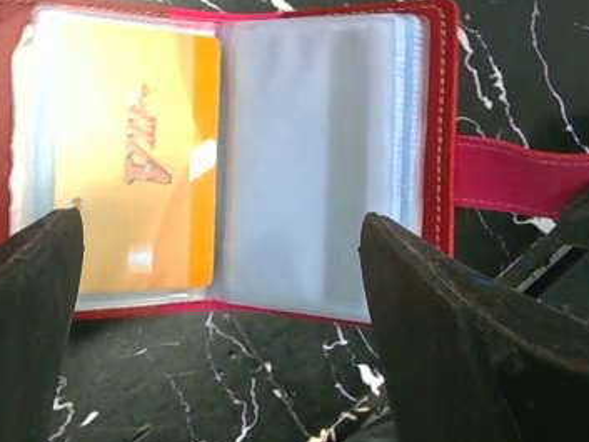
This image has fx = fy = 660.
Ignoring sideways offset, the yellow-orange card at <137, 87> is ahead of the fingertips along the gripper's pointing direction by 7 cm.
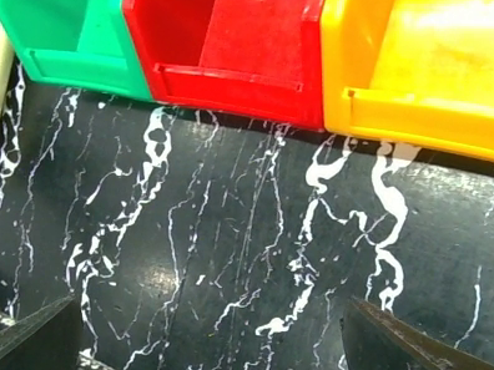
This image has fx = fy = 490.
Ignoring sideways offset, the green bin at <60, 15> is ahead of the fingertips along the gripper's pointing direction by 30 cm.
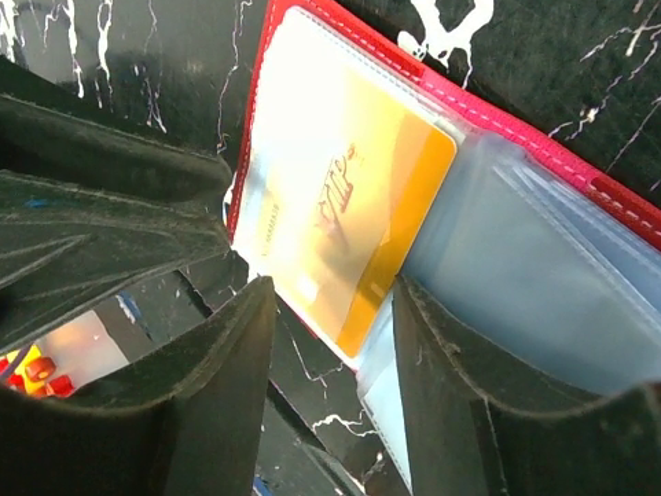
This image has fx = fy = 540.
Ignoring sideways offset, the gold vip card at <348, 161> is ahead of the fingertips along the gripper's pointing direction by 2 cm.
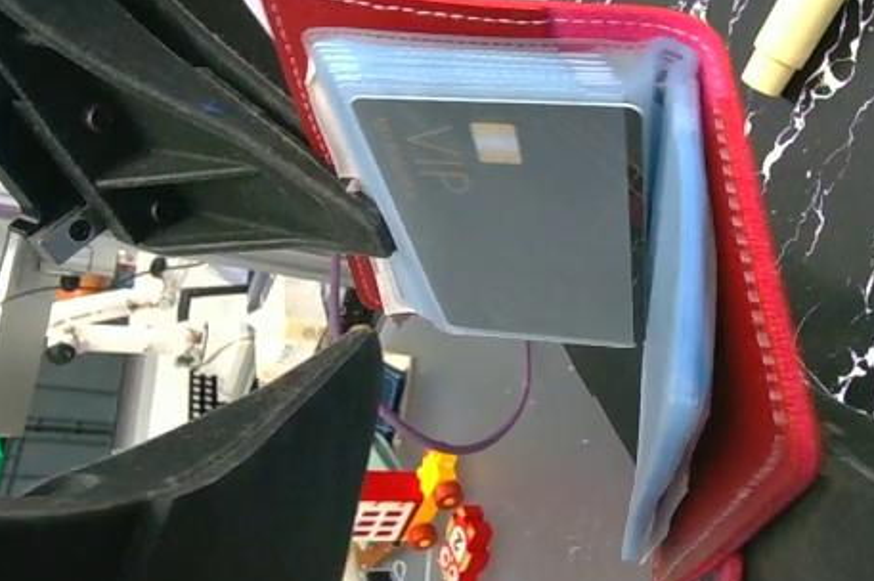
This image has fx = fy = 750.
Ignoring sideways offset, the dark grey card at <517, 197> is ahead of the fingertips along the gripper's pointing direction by 2 cm.
